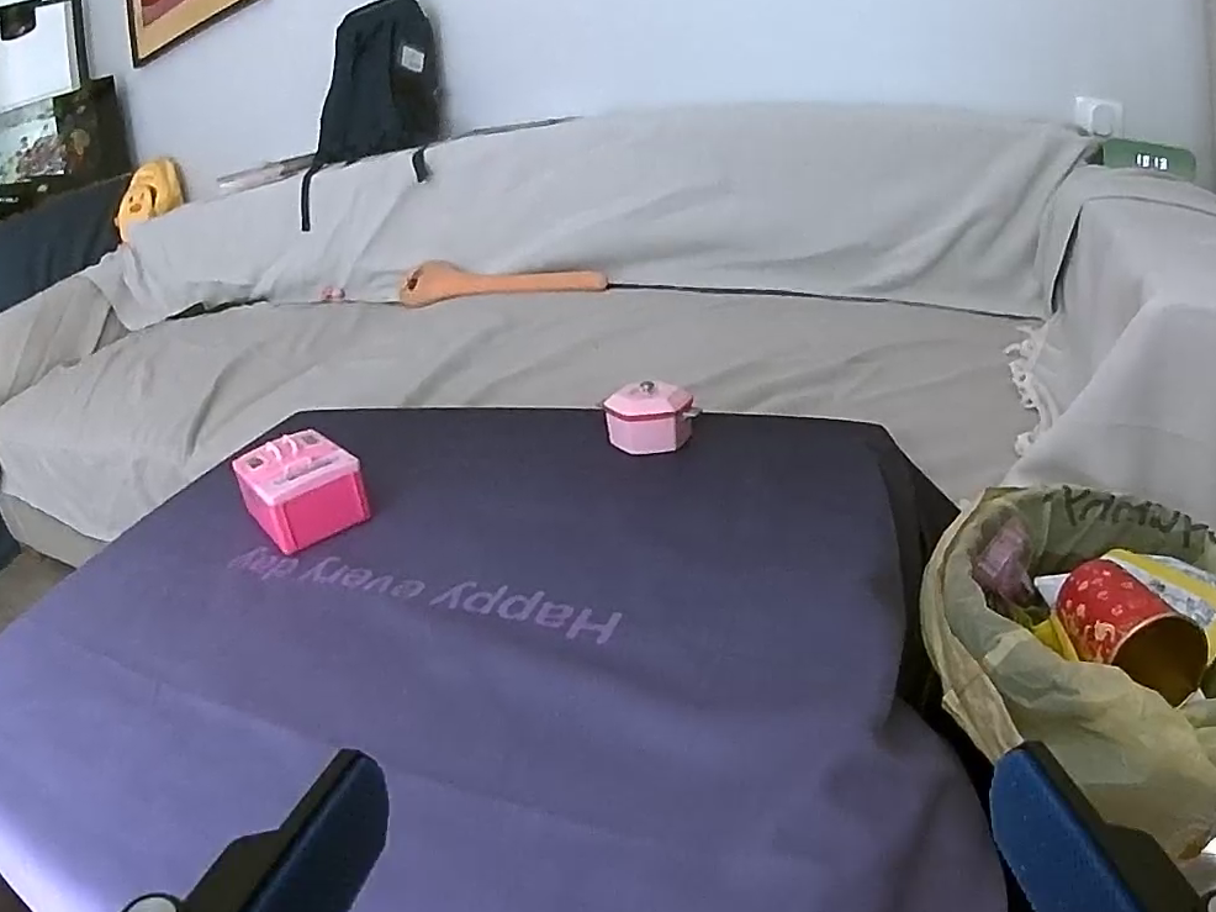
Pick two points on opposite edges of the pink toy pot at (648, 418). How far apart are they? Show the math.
Physical size: about 6.5 cm
Edges: (607, 426), (693, 409)
Size in pixels = sqrt((693 - 607)^2 + (426 - 409)^2) = 88 px
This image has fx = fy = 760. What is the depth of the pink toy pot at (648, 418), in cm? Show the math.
Distance from the camera = focal length * physical size / size in pixels = 760 * 6.5 / 88 = 56.1 cm
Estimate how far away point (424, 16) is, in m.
1.212
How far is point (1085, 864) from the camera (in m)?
0.078
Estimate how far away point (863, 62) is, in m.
1.075
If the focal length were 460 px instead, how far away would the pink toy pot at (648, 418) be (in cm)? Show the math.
Distance from the camera = focal length * physical size / size in pixels = 460 * 6.5 / 88 = 34.0 cm
